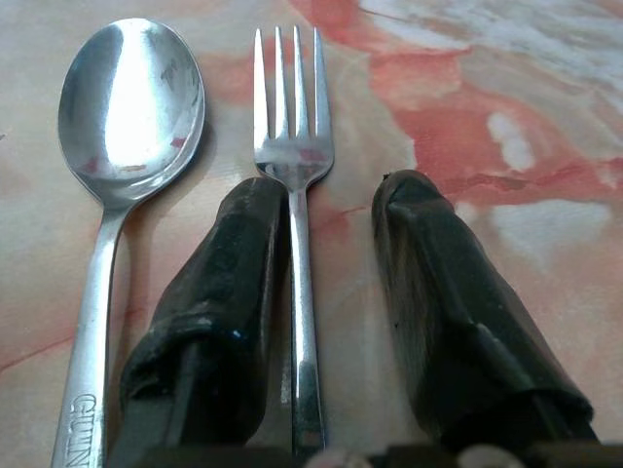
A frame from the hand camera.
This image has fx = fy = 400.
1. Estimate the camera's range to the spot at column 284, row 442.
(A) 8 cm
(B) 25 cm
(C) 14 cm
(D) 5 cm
A
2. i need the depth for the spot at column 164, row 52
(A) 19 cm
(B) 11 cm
B
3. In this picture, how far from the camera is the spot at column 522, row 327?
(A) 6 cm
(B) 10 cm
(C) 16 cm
A
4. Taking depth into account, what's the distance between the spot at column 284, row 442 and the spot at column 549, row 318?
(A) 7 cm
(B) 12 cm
A
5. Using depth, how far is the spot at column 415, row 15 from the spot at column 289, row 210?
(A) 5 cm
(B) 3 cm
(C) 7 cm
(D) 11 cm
D
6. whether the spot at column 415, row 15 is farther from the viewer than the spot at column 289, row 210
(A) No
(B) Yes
B
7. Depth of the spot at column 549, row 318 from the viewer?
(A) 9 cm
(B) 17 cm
A
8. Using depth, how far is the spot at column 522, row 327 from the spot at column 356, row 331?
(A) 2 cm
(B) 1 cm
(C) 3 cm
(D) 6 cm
C
